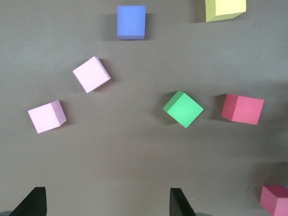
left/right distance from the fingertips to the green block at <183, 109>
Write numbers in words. right by sixteen centimetres
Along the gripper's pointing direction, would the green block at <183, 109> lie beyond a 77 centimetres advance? nope
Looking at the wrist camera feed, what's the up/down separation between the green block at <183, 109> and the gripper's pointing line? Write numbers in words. up by six centimetres
